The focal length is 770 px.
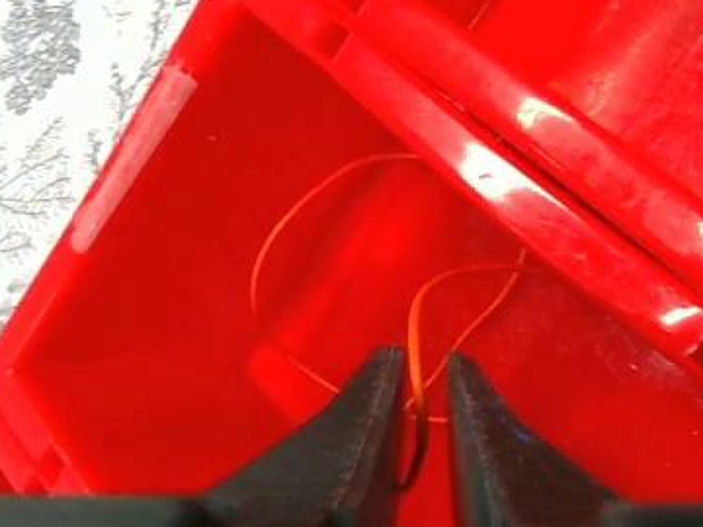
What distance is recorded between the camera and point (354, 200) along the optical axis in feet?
0.727

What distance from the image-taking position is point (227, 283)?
21.1cm

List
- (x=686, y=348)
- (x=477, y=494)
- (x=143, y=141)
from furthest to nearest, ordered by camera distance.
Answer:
(x=143, y=141) > (x=686, y=348) > (x=477, y=494)

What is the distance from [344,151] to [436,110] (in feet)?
0.243

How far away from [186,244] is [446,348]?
0.074m

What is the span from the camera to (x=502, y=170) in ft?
0.403

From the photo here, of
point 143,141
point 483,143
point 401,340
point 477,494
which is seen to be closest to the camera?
point 477,494

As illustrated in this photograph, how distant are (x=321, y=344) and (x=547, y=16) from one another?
0.370 feet

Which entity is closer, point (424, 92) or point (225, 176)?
point (424, 92)

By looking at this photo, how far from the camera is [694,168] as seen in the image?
176mm

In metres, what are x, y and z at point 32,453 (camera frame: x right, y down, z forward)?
(-0.072, 0.043, 0.180)

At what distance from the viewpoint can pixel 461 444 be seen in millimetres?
103

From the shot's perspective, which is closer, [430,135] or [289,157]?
[430,135]

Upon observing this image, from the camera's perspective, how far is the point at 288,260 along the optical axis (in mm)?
222

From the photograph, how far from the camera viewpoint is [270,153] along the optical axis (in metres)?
0.185

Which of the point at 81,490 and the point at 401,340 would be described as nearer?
the point at 81,490

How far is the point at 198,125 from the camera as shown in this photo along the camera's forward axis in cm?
16.7

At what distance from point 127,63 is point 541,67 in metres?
0.161

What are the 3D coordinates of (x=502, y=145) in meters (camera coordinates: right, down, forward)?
(0.025, -0.019, 0.125)

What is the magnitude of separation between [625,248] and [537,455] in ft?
0.122

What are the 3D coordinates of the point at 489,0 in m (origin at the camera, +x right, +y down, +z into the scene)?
(0.038, -0.072, 0.207)

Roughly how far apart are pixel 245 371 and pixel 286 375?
13mm

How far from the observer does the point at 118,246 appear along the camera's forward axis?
176mm
